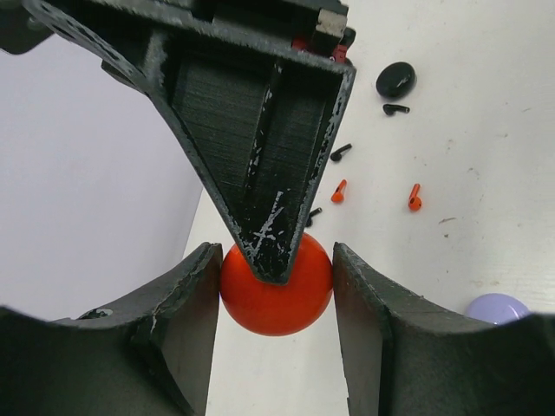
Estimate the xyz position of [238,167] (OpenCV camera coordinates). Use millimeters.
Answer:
(-13, -14, 111)

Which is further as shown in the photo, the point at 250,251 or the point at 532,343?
the point at 250,251

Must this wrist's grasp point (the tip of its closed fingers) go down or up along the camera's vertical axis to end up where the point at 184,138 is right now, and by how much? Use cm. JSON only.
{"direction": "up", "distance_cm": 4.0}

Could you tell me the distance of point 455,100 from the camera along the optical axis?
37.7cm

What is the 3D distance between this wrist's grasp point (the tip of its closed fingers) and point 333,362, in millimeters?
268

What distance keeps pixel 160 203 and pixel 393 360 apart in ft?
2.062

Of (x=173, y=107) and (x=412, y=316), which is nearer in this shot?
(x=412, y=316)

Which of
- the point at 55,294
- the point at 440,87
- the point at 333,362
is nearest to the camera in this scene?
the point at 333,362

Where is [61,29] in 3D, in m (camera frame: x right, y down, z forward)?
(-0.065, -0.055, 0.101)

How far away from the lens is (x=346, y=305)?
11.8 centimetres

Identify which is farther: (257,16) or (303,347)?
(303,347)

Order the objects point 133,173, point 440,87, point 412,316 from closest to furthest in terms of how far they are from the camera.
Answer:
point 412,316 → point 440,87 → point 133,173

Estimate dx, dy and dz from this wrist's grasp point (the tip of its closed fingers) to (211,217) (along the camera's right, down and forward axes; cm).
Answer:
(-12.3, -0.7, 47.7)

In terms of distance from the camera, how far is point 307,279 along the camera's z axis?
137 millimetres

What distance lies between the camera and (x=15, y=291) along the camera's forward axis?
1.574 ft

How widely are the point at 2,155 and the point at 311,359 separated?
0.503 metres

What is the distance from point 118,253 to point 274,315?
52.4cm

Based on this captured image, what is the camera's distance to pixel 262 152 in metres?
0.111

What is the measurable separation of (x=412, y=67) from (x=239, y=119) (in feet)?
1.332

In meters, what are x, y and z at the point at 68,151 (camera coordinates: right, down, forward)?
(-0.333, -0.096, 0.536)

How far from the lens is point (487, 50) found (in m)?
0.371

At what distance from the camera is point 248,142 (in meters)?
0.110

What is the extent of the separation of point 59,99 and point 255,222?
22.14 inches

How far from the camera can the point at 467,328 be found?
0.060m

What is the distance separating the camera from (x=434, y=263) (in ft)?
1.086

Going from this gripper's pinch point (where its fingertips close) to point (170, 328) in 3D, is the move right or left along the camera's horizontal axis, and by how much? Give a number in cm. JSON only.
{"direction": "left", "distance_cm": 2.6}

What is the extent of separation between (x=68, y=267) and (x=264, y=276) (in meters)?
0.523
